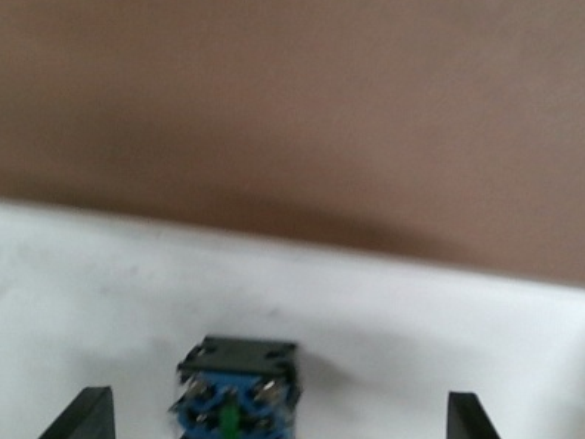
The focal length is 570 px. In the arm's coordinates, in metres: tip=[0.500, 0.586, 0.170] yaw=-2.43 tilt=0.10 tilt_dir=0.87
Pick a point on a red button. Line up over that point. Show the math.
Red button: pixel (238, 414)
Spot straight below the gripper: (296, 365)
Offset right in the image ≈ -0.017 m
Offset up in the image ≈ -0.010 m
Image right, in the arm's axes = (cos(yaw), sin(yaw)) = (cos(-2.43), sin(-2.43)) = (-0.757, -0.653)
Image up, in the arm's axes = (-sin(yaw), cos(yaw)) = (0.653, -0.757)
Move = offset right · image right + offset up · image up = -0.017 · (-0.757, -0.653) + (-0.010) · (0.653, -0.757) = (0.006, 0.019) m
Goal = tip + move = (0.500, 0.586) + (0.006, 0.019) = (0.506, 0.605) m
Length of the move = √(0.006² + 0.019²) = 0.01992 m
Already lined up (within 0.02 m)? 0.01992 < 0.02, so yes
